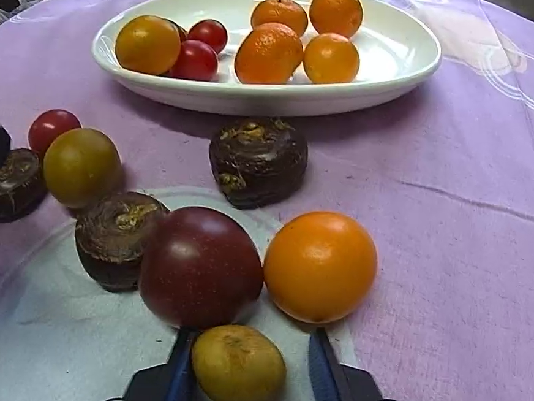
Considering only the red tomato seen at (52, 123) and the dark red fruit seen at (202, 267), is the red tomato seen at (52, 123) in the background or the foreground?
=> the background
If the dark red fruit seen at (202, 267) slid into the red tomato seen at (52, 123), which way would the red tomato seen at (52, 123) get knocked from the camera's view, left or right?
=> left
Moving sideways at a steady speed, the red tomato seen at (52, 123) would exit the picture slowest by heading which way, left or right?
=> right
